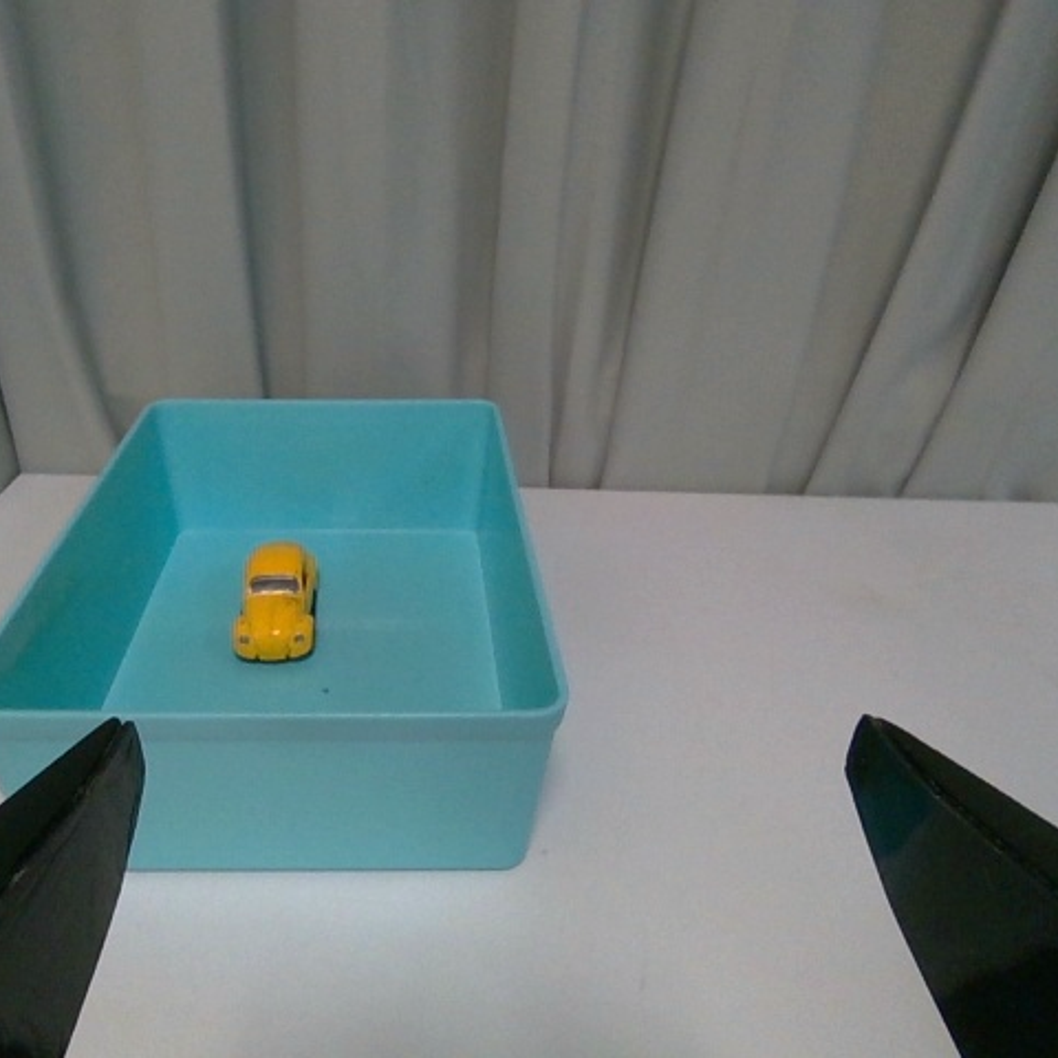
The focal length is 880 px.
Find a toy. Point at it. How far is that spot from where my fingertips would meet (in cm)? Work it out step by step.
Where the fingertips would meet: pixel (479, 727), depth ≈ 10.2 cm
Toy: pixel (274, 629), depth ≈ 49.8 cm
Ahead = object depth - fingertip depth = 49.8 - 10.2 = 39.6 cm
Right of the fingertips ≈ -8.1 cm
Down from the fingertips ≈ 2.8 cm
Straight-line distance = √(ahead² + right² + down²) = √(39.6² + (-8.1)² + 2.8²) = 40.5 cm
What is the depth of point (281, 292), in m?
0.611
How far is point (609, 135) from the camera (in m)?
0.541
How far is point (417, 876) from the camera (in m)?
0.389
